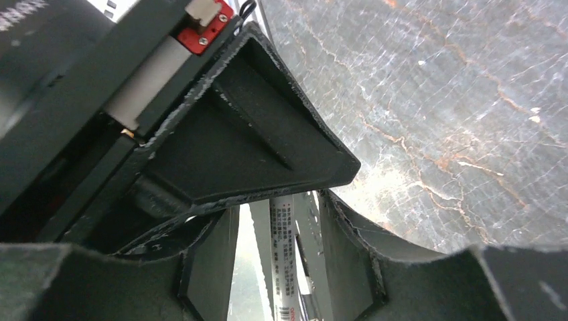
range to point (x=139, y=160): 80 millimetres.
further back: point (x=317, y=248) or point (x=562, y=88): Point (x=317, y=248).
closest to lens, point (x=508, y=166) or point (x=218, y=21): Point (x=218, y=21).
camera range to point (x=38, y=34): 72 millimetres.
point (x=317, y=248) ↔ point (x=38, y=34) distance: 317 millimetres.
